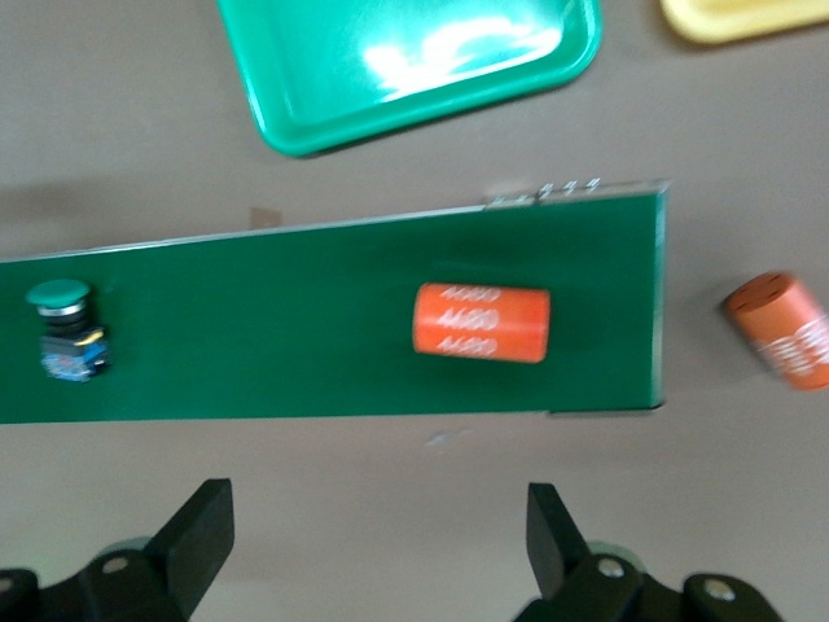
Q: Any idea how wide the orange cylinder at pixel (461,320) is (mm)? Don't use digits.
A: forty-six millimetres
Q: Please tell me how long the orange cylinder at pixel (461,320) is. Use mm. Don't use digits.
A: eighty-four millimetres
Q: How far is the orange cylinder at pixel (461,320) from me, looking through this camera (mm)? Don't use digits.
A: three hundred eighteen millimetres
